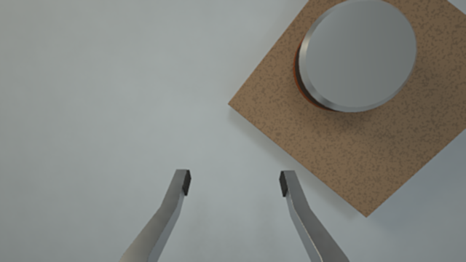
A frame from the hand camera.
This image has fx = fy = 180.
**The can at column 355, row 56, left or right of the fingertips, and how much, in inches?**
3.6 to the right

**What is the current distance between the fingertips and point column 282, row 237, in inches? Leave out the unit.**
6.0

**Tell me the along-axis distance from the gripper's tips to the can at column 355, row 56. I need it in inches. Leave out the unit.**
2.3

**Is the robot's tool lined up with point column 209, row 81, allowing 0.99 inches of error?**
Nope.

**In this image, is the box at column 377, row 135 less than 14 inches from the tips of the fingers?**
Yep.

